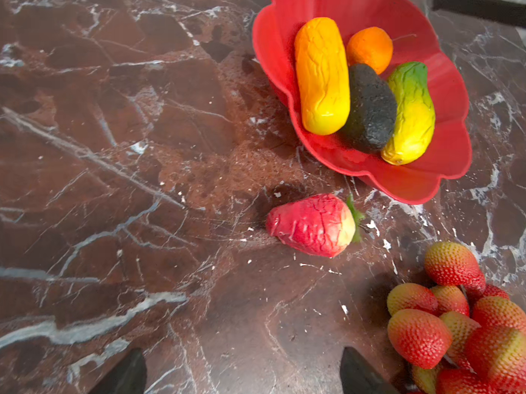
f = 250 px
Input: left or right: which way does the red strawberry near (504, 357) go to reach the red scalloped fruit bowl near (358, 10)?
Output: left
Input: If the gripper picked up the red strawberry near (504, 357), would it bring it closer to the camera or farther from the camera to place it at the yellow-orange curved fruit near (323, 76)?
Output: farther
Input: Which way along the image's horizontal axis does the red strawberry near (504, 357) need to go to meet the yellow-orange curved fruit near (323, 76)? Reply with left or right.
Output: left
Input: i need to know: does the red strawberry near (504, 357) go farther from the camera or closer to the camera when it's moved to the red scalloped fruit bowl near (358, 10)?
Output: farther
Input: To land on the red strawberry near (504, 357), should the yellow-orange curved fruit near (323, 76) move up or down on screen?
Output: down
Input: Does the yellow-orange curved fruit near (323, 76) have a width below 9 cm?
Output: yes
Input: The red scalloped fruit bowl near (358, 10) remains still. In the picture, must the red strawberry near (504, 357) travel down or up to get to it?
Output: up
